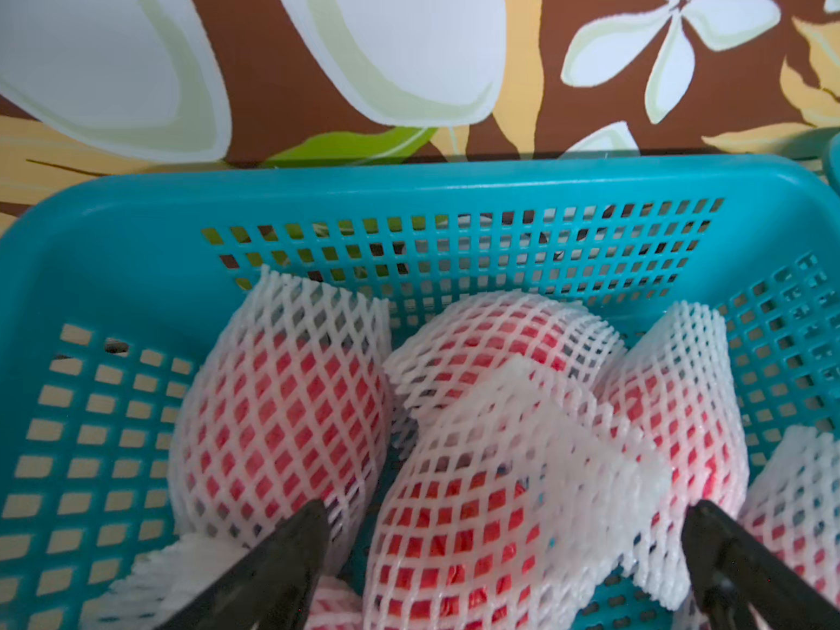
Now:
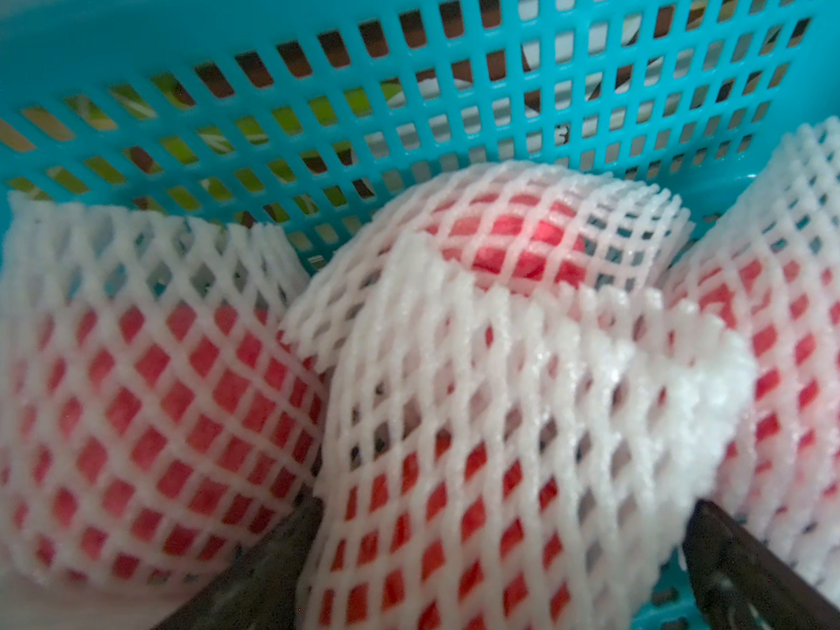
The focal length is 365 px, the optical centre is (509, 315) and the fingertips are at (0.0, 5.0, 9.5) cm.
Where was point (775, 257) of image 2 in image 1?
[663, 377]
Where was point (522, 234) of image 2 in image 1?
[536, 338]
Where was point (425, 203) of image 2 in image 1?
[483, 310]
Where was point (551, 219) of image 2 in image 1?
[551, 333]
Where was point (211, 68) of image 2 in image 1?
[372, 220]
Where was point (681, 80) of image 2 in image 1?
[626, 258]
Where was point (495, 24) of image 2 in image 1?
[529, 222]
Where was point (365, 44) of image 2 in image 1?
[458, 222]
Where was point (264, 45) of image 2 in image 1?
[405, 214]
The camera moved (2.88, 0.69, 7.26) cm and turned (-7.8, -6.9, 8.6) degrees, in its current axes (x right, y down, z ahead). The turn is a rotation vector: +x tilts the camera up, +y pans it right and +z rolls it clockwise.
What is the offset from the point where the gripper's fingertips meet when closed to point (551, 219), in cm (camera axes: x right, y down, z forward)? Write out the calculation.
In image 1: (551, 333)
Lens distortion: small, but non-square pixels can throw off triangulation
Depth ≈ 11.1 cm
Right of the camera ≈ 1.3 cm
Down from the camera ≈ -2.7 cm
Offset = (right, down, depth) - fingertips = (1.3, -2.7, 11.1) - (0.0, 5.0, 9.5) = (1.3, -7.7, 1.6) cm
Between the fingers? no
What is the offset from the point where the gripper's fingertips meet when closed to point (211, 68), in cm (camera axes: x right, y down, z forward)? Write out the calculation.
In image 1: (372, 220)
Lens distortion: small
Without the rotation = (372, 220) rotated by (7.8, 6.9, -8.6) degrees = (399, 189)
Parallax in x = 399 - 211 = 188 px
Pixels from centre = 399 - 509 = -110 px
Depth = (focal length * move right - pixels from centre * move ahead) / parallax = (365 * 2.88 - (-110) * 7.26) / 188 = (1051.2 - (-798.6)) / 188 = 1849.8 / 188 = 9.8 cm
Right of the camera ≈ -8.1 cm
Down from the camera ≈ -6.3 cm
Offset = (right, down, depth) - fingertips = (-8.1, -6.3, 9.8) - (0.0, 5.0, 9.5) = (-8.1, -11.3, 0.3) cm
Between the fingers? no
